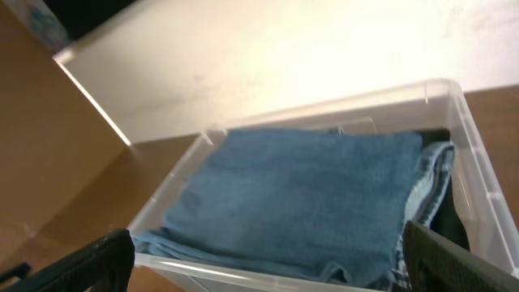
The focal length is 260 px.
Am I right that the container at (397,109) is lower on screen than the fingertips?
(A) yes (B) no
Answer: B
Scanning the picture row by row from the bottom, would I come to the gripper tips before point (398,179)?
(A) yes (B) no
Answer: A
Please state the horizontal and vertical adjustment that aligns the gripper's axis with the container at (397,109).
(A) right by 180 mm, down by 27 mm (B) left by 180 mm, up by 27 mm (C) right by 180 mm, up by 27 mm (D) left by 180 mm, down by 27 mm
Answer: A
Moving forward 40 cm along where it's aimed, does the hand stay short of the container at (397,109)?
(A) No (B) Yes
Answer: A
